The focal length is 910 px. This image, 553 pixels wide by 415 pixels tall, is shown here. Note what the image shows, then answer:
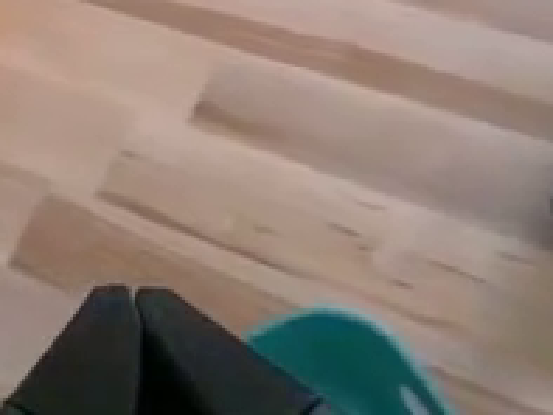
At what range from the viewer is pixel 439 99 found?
406 mm

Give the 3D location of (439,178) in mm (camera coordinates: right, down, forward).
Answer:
(62, -12, 392)

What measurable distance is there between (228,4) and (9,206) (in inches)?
5.46

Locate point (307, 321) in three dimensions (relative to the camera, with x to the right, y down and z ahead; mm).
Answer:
(8, 37, 308)

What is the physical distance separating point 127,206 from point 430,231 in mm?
123

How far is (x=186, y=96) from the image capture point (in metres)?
0.413

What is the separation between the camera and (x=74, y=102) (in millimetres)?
415

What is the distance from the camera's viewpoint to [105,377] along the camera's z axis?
7.8cm

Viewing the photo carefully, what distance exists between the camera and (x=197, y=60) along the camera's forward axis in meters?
0.420

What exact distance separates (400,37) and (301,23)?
43 millimetres

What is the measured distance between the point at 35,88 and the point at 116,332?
350 mm

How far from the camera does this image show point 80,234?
1.275 feet

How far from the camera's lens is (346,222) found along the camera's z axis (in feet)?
1.268

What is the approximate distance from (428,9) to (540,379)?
16.3 centimetres

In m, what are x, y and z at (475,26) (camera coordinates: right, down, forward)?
(0.082, -0.078, 0.418)

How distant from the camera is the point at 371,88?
40.9 cm

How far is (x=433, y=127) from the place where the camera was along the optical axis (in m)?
0.401

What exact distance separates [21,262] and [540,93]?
0.226 metres
